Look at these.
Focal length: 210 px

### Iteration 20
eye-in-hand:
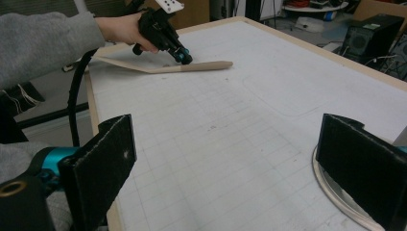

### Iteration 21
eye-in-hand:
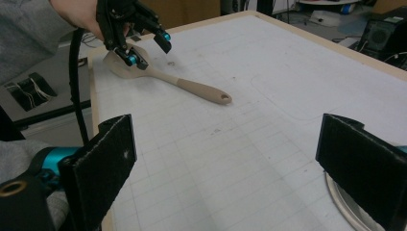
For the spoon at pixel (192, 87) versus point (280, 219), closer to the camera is point (280, 219).
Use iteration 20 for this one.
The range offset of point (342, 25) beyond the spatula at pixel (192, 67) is 211.7 cm.
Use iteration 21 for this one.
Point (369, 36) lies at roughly 143.9 cm from the camera.
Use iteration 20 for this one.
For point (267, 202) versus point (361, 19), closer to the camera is point (267, 202).
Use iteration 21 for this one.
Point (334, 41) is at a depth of 208.8 cm.
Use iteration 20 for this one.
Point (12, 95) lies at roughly 146.4 cm from the camera.
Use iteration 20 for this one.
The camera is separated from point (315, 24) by 253.1 cm.
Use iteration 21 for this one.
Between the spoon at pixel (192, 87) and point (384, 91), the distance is 32.4 cm.
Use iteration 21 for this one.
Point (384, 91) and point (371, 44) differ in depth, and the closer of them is point (384, 91).
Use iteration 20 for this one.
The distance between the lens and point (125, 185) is 26.1 cm.
